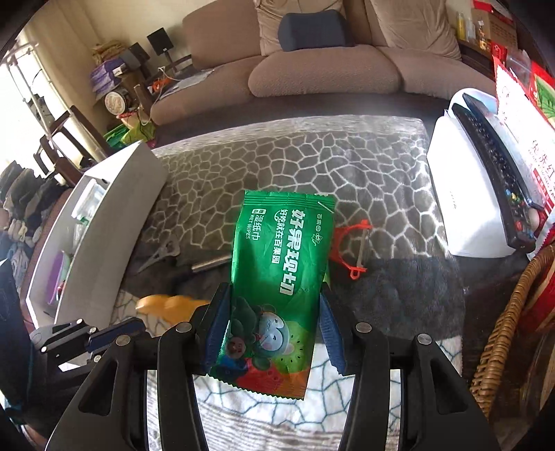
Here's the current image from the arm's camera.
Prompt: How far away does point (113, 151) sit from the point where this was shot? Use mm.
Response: About 1123mm

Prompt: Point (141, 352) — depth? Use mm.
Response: About 62mm

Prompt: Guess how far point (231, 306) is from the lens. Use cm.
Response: About 11.4cm

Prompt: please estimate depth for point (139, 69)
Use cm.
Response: About 113.6cm

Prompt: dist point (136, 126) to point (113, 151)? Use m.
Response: About 0.272m

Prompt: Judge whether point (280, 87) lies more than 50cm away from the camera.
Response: Yes

